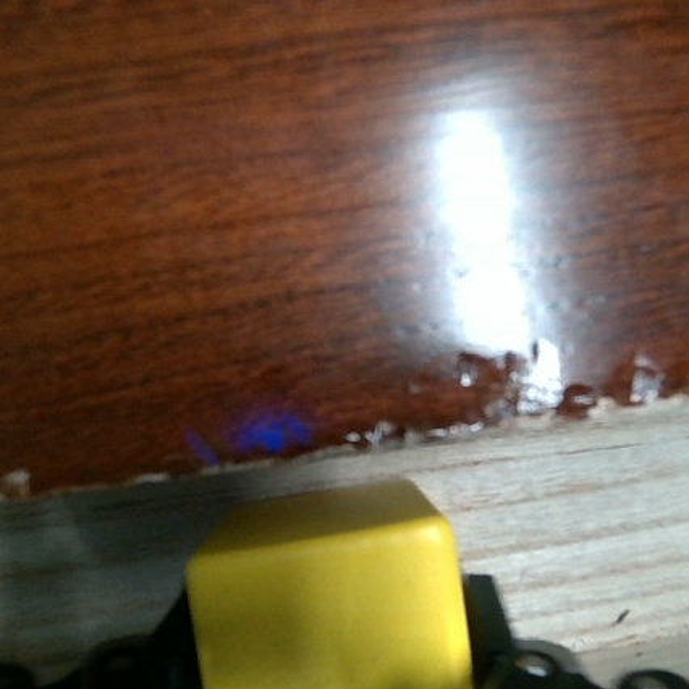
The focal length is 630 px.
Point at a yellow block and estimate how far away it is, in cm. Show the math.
Position in the image: (325, 594)
Endpoints: (199, 651), (465, 615)
Size in the image = √((465 - 199)² + (651 - 615)²) = 268 px
Physical size ≈ 4.9 cm
Distance from the camera = focal length × physical size / size in the image = 630 × 4.9 / 268 = 11.5 cm
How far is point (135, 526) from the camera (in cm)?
15.9
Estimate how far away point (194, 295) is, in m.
0.08
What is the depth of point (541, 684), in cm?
10.7
